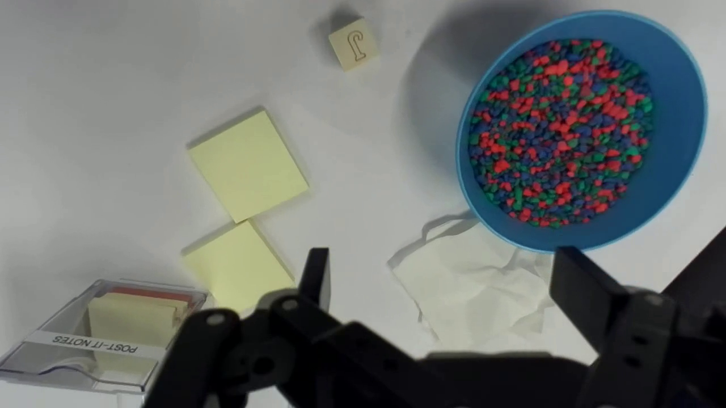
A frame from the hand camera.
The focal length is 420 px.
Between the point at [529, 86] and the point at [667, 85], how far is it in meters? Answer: 0.095 m
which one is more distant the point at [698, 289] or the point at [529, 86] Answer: The point at [698, 289]
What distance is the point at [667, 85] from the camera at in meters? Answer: 0.295 m
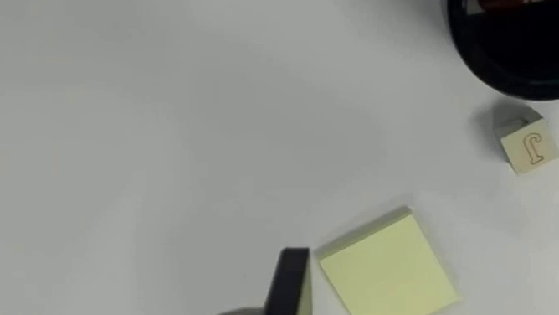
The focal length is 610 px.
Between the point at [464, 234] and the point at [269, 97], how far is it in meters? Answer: 0.168 m
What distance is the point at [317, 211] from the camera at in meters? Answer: 0.441 m
